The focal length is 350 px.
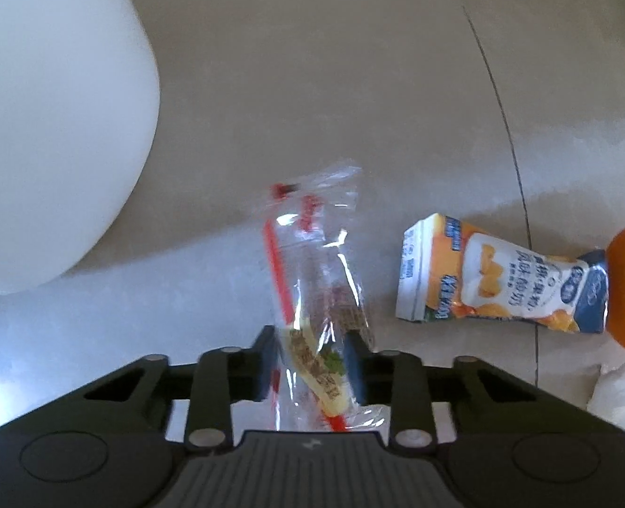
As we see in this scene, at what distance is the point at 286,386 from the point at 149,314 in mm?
90

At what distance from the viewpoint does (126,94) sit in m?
0.146

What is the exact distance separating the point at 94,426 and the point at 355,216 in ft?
0.527

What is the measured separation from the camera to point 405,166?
0.194 meters

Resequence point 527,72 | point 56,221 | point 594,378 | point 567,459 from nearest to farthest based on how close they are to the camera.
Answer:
point 567,459 < point 56,221 < point 594,378 < point 527,72

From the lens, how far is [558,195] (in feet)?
0.614

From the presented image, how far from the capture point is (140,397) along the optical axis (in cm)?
6.8

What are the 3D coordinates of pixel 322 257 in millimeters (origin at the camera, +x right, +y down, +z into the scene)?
(5, 2, 182)

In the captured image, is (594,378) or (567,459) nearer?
(567,459)

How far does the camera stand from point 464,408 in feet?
0.230

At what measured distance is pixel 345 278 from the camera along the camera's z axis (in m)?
0.181

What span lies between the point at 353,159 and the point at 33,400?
28.0 cm

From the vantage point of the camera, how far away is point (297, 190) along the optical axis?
0.192 m

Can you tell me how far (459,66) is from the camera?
207 mm

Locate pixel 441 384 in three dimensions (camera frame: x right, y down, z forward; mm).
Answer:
(36, 36, 88)

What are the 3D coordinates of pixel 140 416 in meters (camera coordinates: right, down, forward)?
(-0.035, 0.033, 0.060)

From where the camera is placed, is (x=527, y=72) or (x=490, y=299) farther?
(x=527, y=72)

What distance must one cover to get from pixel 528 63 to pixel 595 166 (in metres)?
0.097

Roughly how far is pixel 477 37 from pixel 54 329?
0.380 metres

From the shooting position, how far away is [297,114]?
20.3 centimetres

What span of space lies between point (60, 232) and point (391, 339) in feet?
0.594

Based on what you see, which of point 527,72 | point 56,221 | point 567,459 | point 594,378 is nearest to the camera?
point 567,459

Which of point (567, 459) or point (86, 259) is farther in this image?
point (86, 259)
